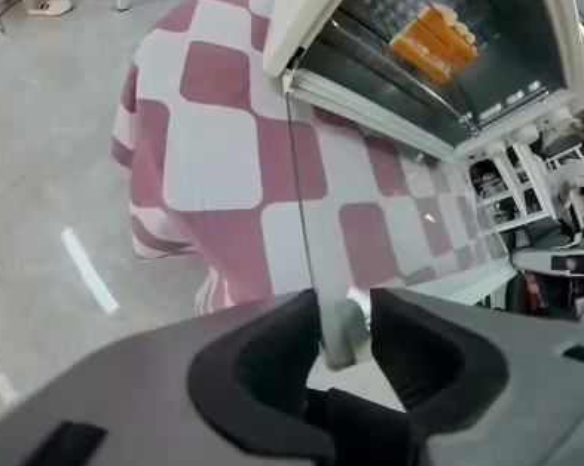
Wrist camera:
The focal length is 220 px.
<question>Check which of the spot at (x=287, y=168) and the spot at (x=196, y=215) is farther from the camera.</question>
<answer>spot at (x=287, y=168)</answer>
<question>How far off is the spot at (x=287, y=168) from the spot at (x=213, y=104) (cm)? Digits only.</question>
<answer>8.5</answer>
<question>Verify: the spot at (x=284, y=36) has smaller depth from the camera than the spot at (x=213, y=104). (yes/no)</question>
<answer>yes</answer>
<question>Give me the depth of the spot at (x=283, y=11). In cm, please. Digits only.</question>
<answer>14.1</answer>
<question>Guess how far the spot at (x=280, y=169) is from the lens. In cm, please. Digits only.</question>
<answer>18.7</answer>
